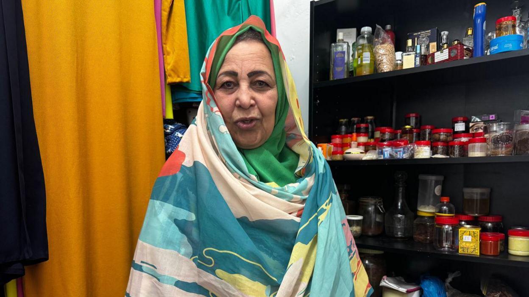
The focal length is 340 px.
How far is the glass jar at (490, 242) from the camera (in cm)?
123.0
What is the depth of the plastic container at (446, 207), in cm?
143.3
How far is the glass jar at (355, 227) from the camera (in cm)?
154.0
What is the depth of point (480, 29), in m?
1.280
